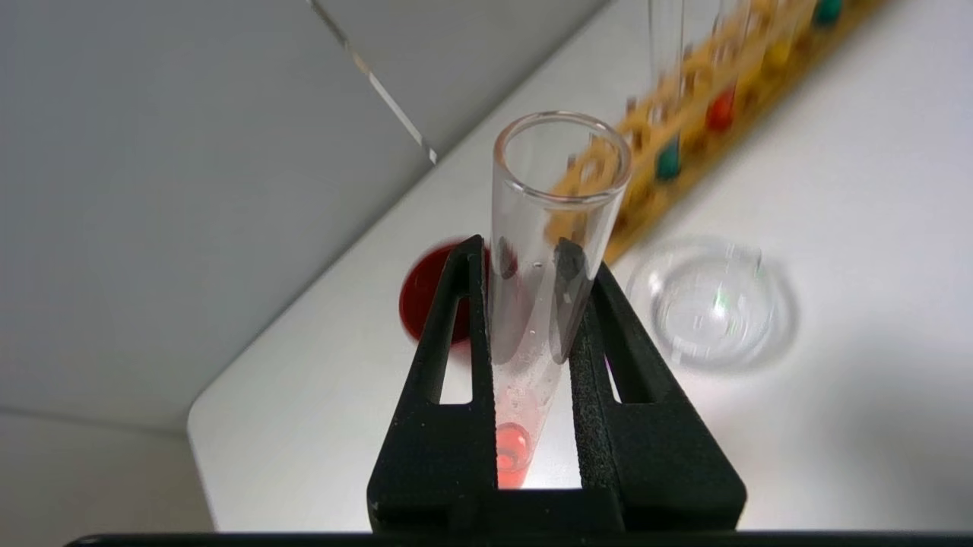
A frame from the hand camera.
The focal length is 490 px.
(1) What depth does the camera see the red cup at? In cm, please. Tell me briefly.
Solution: 36.1 cm from the camera.
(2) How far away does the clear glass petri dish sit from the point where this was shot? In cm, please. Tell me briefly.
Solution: 35.3 cm or so.
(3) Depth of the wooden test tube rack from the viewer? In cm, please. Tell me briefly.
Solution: About 36.8 cm from the camera.
